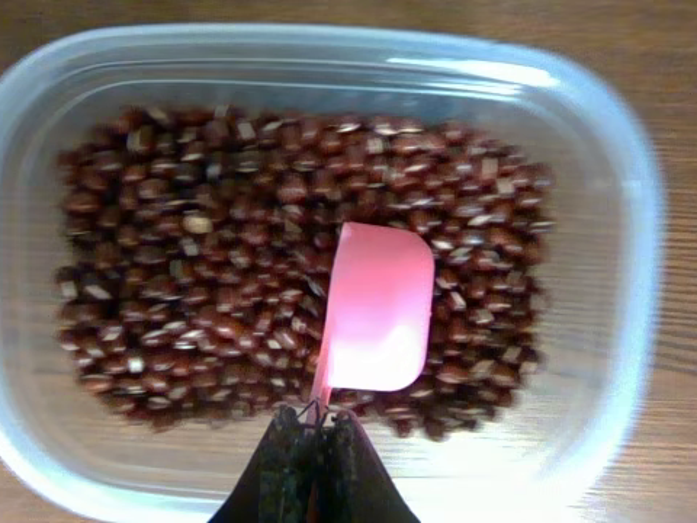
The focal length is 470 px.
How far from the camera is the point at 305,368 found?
137 millimetres

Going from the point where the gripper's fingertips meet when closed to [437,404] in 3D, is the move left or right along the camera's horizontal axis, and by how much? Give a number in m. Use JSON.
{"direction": "right", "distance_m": 0.032}

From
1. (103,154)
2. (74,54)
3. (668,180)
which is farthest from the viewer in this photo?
(668,180)

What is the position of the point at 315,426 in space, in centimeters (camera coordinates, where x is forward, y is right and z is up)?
(8.3, -0.6, -2.9)

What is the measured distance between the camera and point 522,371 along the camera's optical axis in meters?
0.14

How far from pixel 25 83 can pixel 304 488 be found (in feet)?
0.33

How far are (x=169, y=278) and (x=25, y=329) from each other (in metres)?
0.04

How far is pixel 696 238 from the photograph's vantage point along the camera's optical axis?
0.631ft

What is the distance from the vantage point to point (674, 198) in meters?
0.19

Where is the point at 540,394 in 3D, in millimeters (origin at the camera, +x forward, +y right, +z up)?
(193, 77, -53)

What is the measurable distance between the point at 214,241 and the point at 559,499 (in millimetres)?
175

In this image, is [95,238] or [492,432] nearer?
[95,238]

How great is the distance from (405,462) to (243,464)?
0.07 m

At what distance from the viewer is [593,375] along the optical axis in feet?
0.63

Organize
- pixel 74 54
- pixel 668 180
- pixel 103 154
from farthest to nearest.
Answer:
1. pixel 668 180
2. pixel 103 154
3. pixel 74 54

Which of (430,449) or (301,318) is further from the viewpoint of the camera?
(430,449)

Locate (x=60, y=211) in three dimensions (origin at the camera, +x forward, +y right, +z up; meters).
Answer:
(0.119, -0.076, 0.013)

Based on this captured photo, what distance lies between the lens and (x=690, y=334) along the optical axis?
19.6 centimetres

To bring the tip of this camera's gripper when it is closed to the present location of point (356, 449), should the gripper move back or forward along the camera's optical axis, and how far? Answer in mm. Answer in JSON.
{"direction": "back", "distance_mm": 21}

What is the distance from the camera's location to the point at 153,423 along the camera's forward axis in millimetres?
133

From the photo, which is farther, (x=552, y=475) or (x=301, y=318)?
(x=552, y=475)

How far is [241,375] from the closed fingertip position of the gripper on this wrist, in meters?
0.05

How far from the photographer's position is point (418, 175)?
13.4 cm

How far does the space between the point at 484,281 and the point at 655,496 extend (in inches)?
5.57

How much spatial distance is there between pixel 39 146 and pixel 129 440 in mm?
123

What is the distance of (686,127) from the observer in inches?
7.41

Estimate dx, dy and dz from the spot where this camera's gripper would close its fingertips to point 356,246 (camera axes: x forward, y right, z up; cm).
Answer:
(2.8, 0.7, 3.9)
